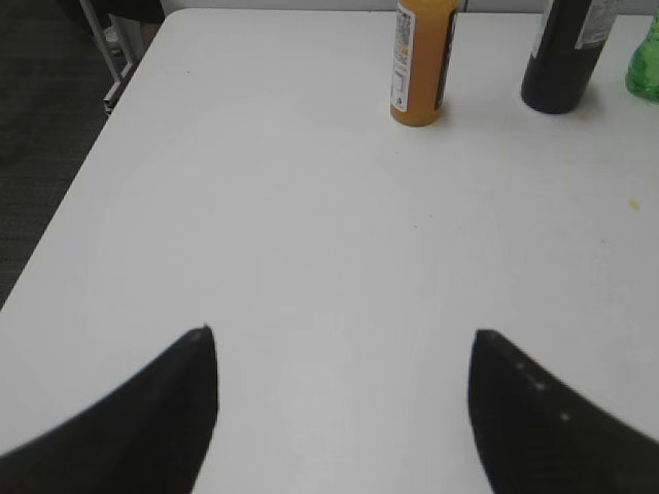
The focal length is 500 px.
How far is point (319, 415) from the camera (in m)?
0.32
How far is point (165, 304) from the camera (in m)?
0.37
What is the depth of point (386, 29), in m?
0.61
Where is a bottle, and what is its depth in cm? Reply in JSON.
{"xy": [424, 21], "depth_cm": 41.2}
